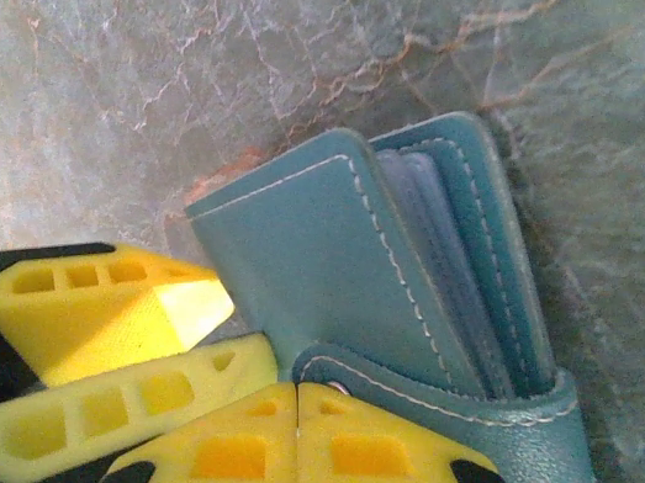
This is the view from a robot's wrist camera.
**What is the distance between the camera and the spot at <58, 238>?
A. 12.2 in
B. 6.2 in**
A

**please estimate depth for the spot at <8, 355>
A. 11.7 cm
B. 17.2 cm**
A

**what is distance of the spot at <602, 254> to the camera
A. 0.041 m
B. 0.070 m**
B

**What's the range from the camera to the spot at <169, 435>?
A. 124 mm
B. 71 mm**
B

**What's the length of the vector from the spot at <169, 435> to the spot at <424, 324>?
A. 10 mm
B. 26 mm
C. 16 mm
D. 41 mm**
D

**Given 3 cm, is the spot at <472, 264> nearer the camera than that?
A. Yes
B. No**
B

